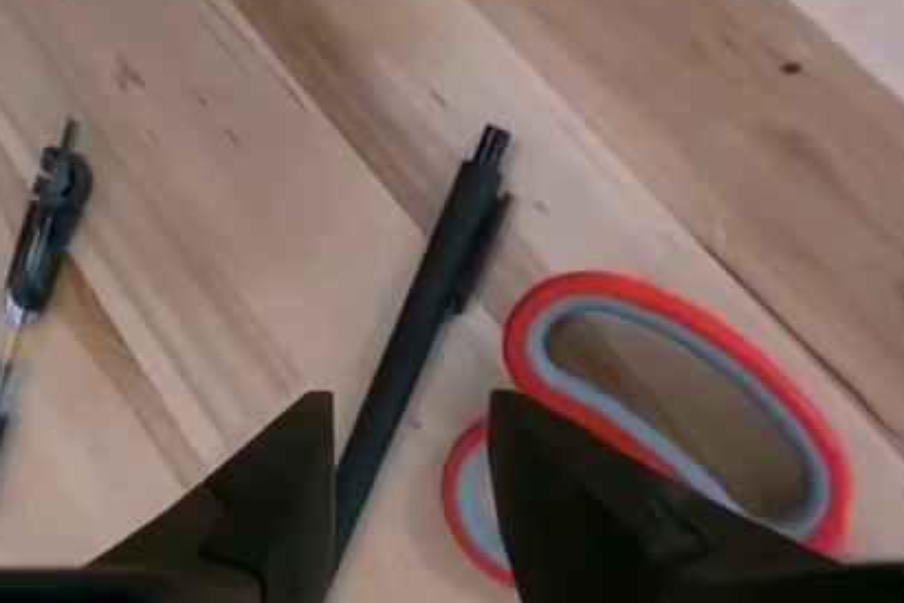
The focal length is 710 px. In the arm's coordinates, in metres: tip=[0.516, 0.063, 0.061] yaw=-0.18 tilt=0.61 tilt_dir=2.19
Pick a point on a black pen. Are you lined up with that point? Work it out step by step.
Black pen: at (438, 309)
Spot straight below the gripper: (517, 393)
Gap right in the image: about -0.016 m
Gap up in the image: about 0.019 m
Image right, in the arm's axes = (cos(yaw), sin(yaw)) = (cos(-0.18), sin(-0.18)) = (0.984, -0.179)
Image up, in the arm's axes = (-sin(yaw), cos(yaw)) = (0.179, 0.984)
Move = gap right * image right + gap up * image up = -0.016 * (0.984, -0.179) + 0.019 * (0.179, 0.984) = (-0.012, 0.022) m
Goal = tip + move = (0.516, 0.063) + (-0.012, 0.022) = (0.504, 0.085) m
Distance to move = sqrt((-0.012)^2 + 0.022^2) = 0.025 m
Lined up (within 0.02 m)? 0.025 >= 0.02, so no
